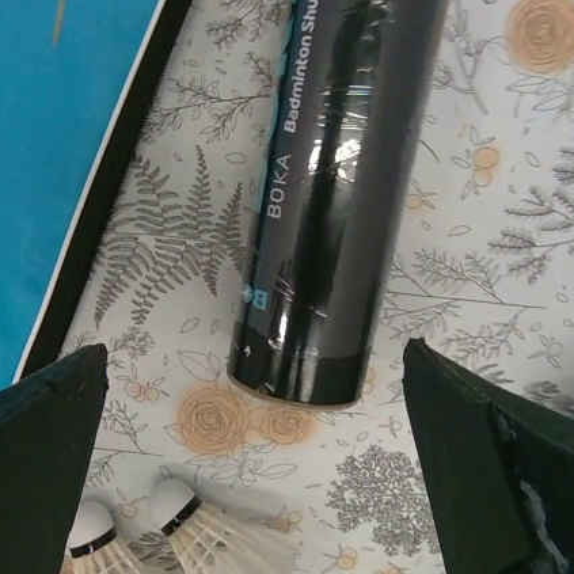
**Question:** If a printer prints this photo starting from its bottom edge, which of the white shuttlecock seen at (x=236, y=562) or the black tube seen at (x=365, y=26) gets printed first?
**Answer:** the white shuttlecock

**Question:** If the photo were rotated 180 degrees, which side of the white shuttlecock would the black tube be on, left or right?
**Answer:** left

**Question:** Pushing the white shuttlecock in a straight line until it touches the black tube: which way does the white shuttlecock travel in the camera's view, left or right?
**Answer:** right

**Question:** Taking image rows numbered from the bottom, is the row of the black tube minus the row of the white shuttlecock positive or negative?
**Answer:** positive

